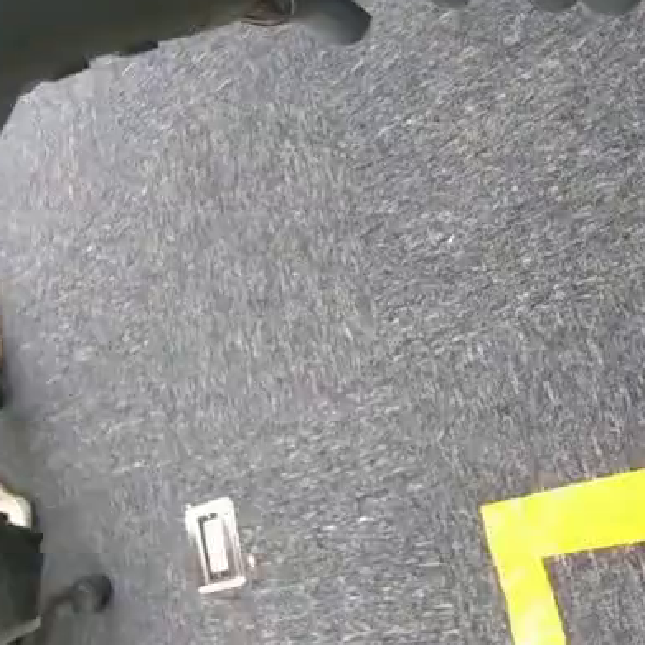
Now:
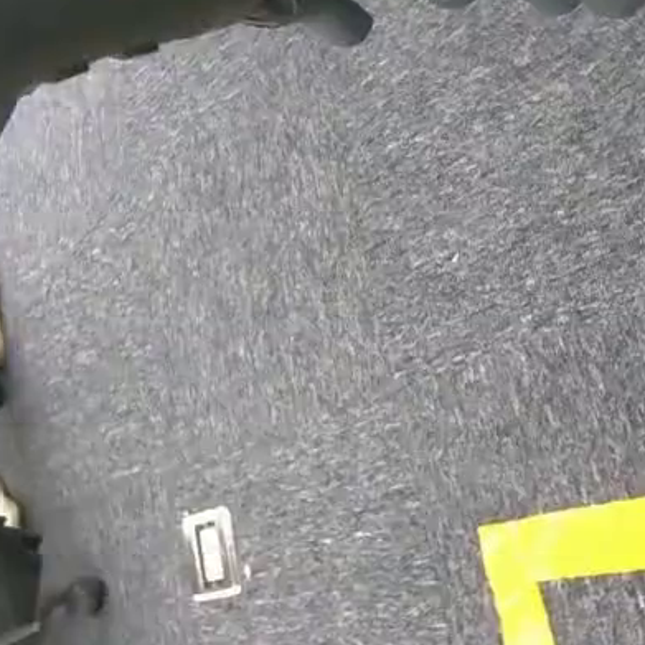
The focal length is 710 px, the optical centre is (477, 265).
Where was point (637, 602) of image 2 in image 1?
[642, 573]
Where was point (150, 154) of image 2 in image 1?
[142, 149]
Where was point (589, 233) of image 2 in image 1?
[584, 208]
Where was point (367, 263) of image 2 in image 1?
[362, 247]
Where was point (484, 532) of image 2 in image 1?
[487, 510]
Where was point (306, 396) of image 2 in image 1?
[305, 384]
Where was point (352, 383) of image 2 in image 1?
[351, 369]
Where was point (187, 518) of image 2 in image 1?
[189, 511]
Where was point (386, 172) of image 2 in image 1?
[379, 156]
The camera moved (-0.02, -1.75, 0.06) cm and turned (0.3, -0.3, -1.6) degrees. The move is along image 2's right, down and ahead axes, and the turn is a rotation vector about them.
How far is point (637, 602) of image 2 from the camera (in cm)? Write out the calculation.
Match in image 1: (642, 573)
Lens distortion: small
Corrected for the turn = (642, 573) rotated by (-0.3, 0.3, 1.6) degrees = (638, 582)
Parallax in y = 582 - 602 = -20 px
Pixels from centre = 582 - 265 = 317 px
Depth = (focal length * move down - pixels from centre * move ahead) / parallax = (710 * (-1.75) - 317 * 0.06) / (-20) = (-1242.5 - 19.02) / (-20) = -1261.52 / (-20) = 63.1 cm
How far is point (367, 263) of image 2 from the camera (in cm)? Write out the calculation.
Match in image 1: (362, 247)
Lens distortion: small
Corrected for the turn = (362, 247) rotated by (-0.3, 0.3, 1.6) degrees = (366, 248)
Parallax in y = 248 - 263 = -15 px
Pixels from centre = 248 - 265 = -17 px
Depth = (focal length * move down - pixels from centre * move ahead) / parallax = (710 * (-1.75) - (-17) * 0.06) / (-15) = (-1242.5 - (-1.02)) / (-15) = -1241.48 / (-15) = 82.8 cm
